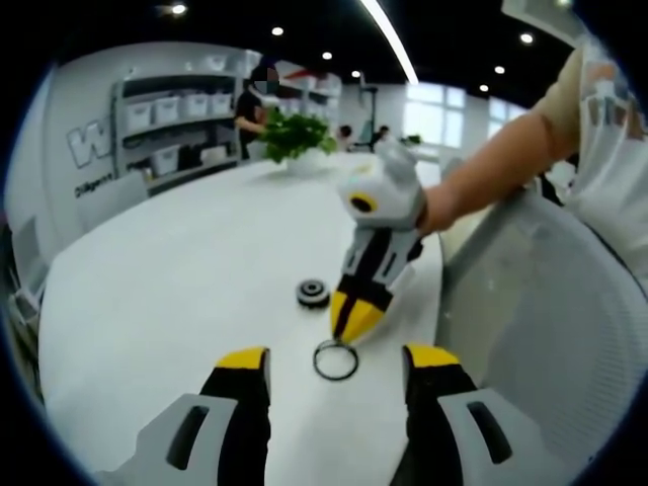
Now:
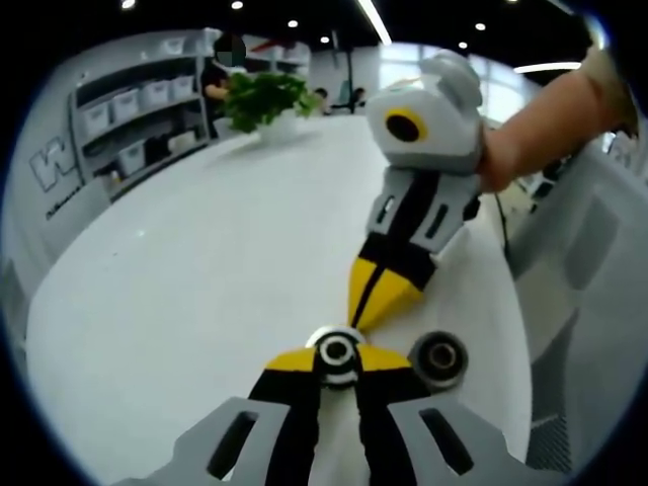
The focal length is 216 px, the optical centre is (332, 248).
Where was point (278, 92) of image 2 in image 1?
[306, 134]
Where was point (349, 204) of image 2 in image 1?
[342, 227]
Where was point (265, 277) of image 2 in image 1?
[282, 259]
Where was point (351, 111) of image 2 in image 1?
[371, 150]
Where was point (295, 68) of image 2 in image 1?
[325, 99]
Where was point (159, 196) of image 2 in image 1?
[200, 201]
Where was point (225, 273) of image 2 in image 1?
[257, 255]
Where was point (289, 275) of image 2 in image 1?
[295, 260]
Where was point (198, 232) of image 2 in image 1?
[239, 231]
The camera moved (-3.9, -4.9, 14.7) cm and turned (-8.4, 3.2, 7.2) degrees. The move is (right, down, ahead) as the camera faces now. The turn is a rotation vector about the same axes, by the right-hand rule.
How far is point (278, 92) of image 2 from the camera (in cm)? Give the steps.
In image 1: (306, 134)
Lens distortion: too large to triangulate
Depth ≈ 54.0 cm
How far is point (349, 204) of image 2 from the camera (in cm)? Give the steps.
In image 1: (342, 227)
Lens distortion: small
With the camera's turn undone = (342, 227) rotated by (8.4, -3.2, -7.2) degrees = (325, 194)
Disparity in x = 325 - 349 = -24 px
Pixels from centre = 325 - 332 = -7 px
Depth = (focal length · move right - pixels from centre · move ahead) / disparity = (216 · (-3.9) - (-7) · 14.7) / (-24) = (-842.4 - (-102.9)) / (-24) = -739.5 / (-24) = 30.8 cm
